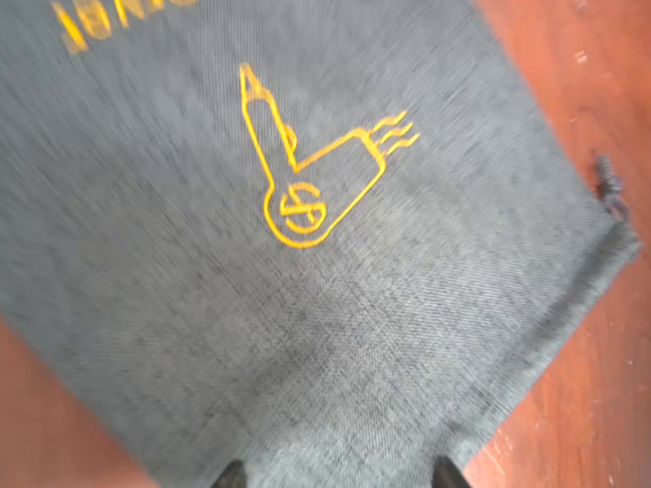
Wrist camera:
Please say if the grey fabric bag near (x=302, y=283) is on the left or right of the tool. Left
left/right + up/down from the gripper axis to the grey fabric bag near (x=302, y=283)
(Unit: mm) Left: 15 millimeters / up: 22 millimeters
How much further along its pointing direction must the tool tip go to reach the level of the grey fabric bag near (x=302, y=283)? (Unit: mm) 53 millimeters
